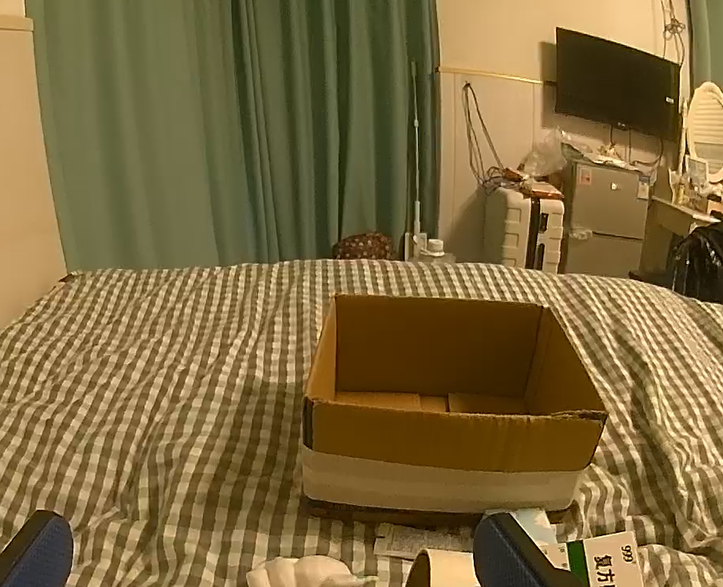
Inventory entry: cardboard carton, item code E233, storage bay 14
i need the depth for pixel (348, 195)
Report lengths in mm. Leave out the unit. 2471
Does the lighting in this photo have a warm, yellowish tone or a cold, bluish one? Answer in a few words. Warm and yellowish
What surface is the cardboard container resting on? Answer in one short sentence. It is resting on a bed with a checked cover.
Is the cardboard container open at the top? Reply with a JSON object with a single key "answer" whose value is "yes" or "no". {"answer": "yes"}
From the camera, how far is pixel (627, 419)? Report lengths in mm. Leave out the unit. 465
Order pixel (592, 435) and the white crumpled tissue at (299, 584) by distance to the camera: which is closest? white crumpled tissue at (299, 584)
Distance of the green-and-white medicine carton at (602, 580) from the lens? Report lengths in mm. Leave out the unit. 171
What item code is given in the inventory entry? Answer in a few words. E233
